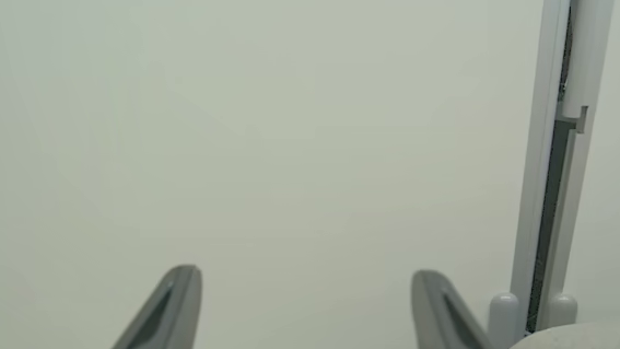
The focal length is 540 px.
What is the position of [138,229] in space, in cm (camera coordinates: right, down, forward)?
(-25.0, 8.0, 77.7)

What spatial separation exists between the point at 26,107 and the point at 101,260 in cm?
23.6

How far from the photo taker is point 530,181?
0.714 meters

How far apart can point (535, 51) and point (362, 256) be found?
1.119 ft

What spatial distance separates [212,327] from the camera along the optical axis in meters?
0.799

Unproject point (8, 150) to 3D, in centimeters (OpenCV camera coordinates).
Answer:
(-42.5, -3.3, 76.3)

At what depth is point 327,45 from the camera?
692 mm

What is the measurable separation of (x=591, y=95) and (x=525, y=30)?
0.385ft

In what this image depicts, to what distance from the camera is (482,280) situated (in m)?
0.753

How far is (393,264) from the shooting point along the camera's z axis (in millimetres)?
758

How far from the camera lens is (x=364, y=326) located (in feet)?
2.586

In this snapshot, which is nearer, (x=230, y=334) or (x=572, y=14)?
(x=572, y=14)

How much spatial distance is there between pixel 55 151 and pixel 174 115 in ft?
0.599

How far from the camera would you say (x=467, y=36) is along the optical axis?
67.6 cm

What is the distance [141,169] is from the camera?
0.752 m

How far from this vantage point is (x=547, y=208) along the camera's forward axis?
734mm

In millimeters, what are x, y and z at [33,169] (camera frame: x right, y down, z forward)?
(-393, -7, 766)

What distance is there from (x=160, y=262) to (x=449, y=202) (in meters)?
0.426

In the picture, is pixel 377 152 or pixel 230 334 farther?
pixel 230 334

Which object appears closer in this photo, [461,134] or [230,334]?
[461,134]

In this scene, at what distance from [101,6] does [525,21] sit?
519mm
